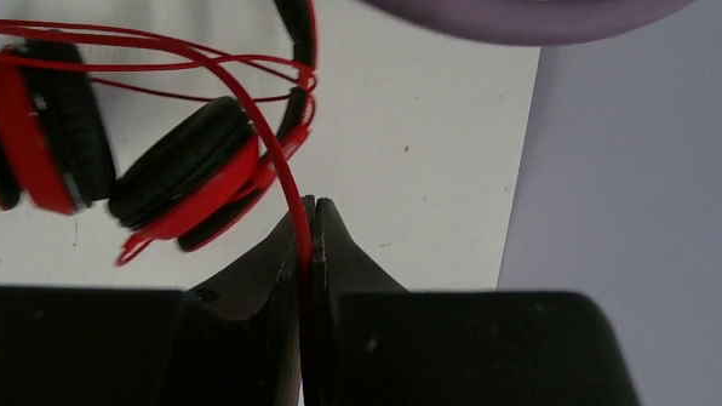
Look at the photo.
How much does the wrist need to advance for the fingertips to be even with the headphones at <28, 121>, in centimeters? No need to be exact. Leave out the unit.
5
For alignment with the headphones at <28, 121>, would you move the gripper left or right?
left
